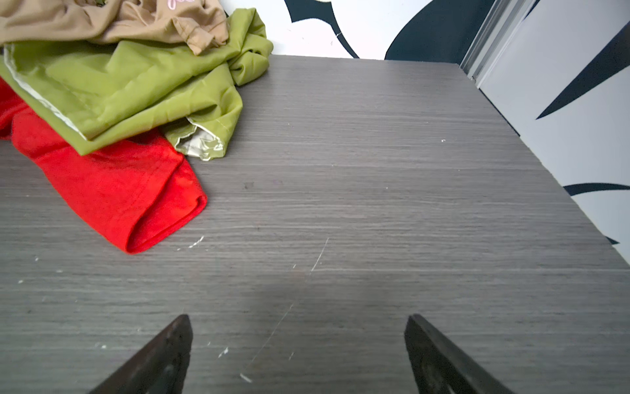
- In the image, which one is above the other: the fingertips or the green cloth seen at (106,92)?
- The green cloth seen at (106,92).
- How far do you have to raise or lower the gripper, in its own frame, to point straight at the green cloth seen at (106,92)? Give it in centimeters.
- 7.8 centimeters up.
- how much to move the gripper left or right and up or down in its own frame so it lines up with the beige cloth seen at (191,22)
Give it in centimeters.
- 10.5 centimeters to the left, 13.4 centimeters up.
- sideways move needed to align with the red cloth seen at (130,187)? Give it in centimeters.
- 13.6 centimeters to the left.
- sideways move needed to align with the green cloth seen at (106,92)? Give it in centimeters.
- 16.4 centimeters to the left.
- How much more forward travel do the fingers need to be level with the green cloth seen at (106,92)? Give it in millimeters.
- About 146 millimeters.
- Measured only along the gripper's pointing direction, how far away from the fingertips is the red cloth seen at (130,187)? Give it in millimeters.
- About 102 millimeters.
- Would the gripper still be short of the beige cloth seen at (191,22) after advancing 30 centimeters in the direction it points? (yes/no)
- No.
